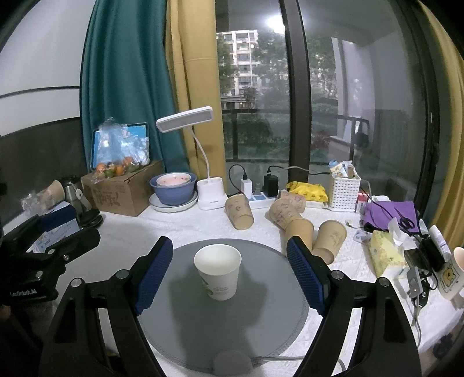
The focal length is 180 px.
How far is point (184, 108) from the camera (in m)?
0.531
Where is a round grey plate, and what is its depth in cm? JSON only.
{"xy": [189, 326], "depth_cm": 21.6}
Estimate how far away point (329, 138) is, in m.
0.635
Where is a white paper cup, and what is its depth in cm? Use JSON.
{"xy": [218, 262], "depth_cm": 25.4}
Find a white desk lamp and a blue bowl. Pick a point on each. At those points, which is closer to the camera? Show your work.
White desk lamp: pixel (211, 194), depth ≈ 61.9 cm
Blue bowl: pixel (170, 195), depth ≈ 55.3 cm
Compare the depths: 55.3 < 61.9
Closer to the camera: blue bowl
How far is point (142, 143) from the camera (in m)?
0.605
